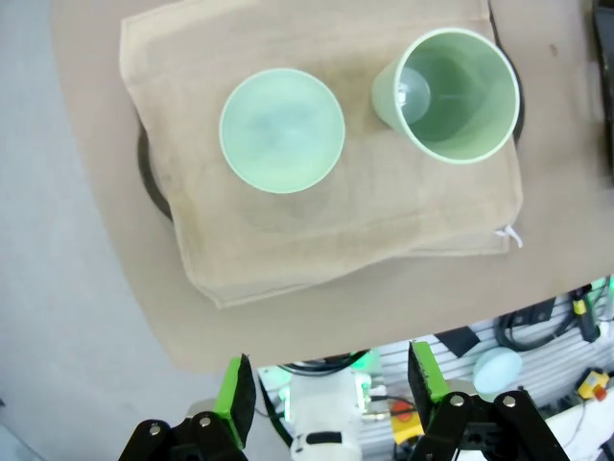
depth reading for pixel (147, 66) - 0.313 metres
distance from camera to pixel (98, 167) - 0.351 metres
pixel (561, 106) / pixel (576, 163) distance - 0.096 metres
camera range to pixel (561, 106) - 0.371 metres
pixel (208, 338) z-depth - 0.463 metres
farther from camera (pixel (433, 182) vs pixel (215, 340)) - Pixel (215, 340)
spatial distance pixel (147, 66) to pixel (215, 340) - 0.361 metres
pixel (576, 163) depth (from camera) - 0.407 metres
